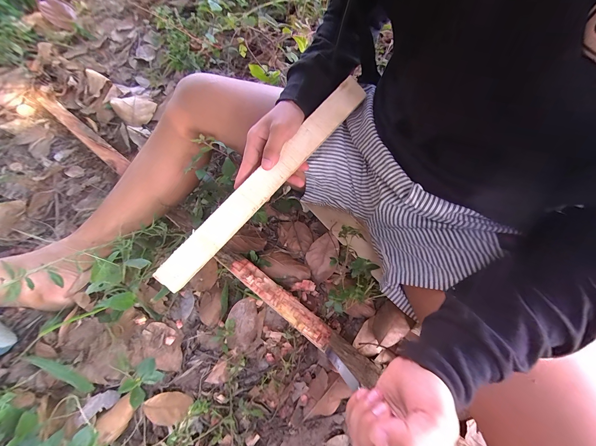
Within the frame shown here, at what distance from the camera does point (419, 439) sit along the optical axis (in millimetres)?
171

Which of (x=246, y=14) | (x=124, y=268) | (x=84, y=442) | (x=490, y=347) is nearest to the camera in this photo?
(x=490, y=347)

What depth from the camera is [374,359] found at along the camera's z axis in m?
0.414

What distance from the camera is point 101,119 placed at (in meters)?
0.638

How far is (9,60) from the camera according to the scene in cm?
78.0

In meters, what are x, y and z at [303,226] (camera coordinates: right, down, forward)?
(0.011, 0.008, 0.527)

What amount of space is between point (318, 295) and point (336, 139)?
270mm

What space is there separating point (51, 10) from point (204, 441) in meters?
1.381

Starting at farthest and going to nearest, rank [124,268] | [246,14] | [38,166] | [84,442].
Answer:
[246,14] > [38,166] > [124,268] > [84,442]

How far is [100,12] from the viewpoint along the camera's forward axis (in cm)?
90.1

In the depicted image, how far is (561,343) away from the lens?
0.725 ft

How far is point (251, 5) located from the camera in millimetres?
738

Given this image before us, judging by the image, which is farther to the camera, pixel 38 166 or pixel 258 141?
pixel 38 166

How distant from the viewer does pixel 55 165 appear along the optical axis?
0.580 metres

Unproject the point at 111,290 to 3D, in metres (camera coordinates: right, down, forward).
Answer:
(-0.297, 0.107, 0.409)

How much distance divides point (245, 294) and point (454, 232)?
341mm

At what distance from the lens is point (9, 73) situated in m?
0.710

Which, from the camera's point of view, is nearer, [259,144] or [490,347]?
[490,347]

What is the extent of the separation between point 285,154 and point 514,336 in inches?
12.26

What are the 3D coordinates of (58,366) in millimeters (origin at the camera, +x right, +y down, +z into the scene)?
(-336, 202, 360)

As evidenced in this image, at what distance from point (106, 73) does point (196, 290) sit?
74.9 centimetres

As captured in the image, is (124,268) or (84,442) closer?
(84,442)

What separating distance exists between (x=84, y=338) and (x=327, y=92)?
0.539m
